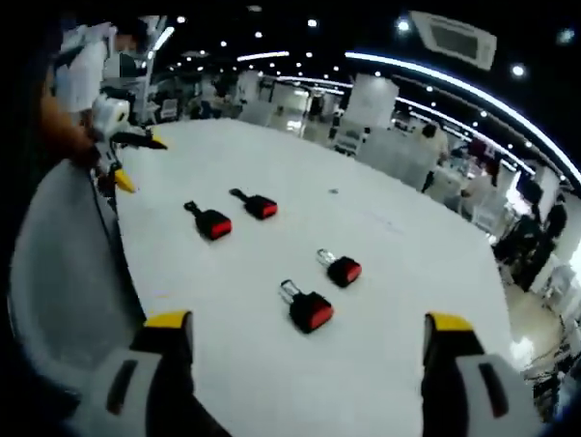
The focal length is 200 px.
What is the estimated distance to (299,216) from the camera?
1.905ft

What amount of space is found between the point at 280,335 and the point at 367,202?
0.681m

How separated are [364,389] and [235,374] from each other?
0.508 feet

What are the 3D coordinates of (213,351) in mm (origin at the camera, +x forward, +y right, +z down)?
(199, -97, 162)

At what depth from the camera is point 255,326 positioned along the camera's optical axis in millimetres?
247

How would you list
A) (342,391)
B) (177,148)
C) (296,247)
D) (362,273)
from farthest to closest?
(177,148)
(296,247)
(362,273)
(342,391)

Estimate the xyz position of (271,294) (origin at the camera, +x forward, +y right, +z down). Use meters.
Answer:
(0.306, -0.030, 0.119)

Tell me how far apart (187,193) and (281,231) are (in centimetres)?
36.8

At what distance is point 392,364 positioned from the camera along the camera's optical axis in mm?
200

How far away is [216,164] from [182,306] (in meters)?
0.874

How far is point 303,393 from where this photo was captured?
165 millimetres

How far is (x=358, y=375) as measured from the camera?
0.618 feet

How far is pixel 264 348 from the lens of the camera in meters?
0.218

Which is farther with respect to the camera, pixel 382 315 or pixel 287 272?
pixel 287 272

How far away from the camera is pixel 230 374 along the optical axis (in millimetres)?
176

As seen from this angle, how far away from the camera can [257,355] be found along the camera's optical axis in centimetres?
20.7

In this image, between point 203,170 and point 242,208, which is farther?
point 203,170

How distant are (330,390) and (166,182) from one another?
2.745ft

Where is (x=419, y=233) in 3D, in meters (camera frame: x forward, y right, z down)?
(0.600, 0.442, 0.049)

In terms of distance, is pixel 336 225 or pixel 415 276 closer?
pixel 415 276

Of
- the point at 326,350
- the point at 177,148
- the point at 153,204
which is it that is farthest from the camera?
the point at 177,148

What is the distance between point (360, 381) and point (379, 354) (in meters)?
0.054

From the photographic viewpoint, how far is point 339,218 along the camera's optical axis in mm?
609
